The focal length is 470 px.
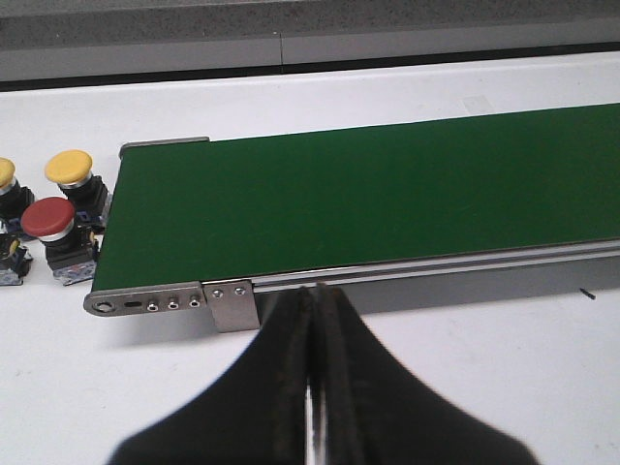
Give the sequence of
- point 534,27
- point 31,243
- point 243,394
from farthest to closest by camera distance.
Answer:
point 534,27
point 31,243
point 243,394

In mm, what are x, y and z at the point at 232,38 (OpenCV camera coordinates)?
(-94, -209, 577)

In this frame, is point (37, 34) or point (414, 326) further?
point (37, 34)

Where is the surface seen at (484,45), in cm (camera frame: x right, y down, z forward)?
(22.4, -21.4, 61.6)

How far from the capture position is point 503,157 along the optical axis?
1.329ft

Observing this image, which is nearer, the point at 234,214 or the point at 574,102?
the point at 234,214

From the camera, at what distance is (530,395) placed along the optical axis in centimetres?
34.5

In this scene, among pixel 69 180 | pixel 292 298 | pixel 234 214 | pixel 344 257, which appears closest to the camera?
pixel 292 298

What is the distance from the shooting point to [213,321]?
1.278 ft

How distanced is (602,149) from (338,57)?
32.9 centimetres

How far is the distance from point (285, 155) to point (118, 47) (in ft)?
0.989

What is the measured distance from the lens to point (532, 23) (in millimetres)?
594

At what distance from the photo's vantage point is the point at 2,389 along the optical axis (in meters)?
0.356

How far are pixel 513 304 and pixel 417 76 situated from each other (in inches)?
13.05

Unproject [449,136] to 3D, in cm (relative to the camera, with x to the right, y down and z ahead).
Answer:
(12.3, -6.7, 42.5)

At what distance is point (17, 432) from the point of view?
33.6 cm

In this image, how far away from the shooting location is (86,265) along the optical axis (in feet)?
1.326

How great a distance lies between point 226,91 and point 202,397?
0.562 m

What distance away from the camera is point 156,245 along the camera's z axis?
1.156 feet

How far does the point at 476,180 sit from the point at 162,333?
282 millimetres

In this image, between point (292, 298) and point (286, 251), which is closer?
point (292, 298)

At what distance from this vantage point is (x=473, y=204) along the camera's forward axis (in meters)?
0.370

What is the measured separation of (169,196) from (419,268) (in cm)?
20.6
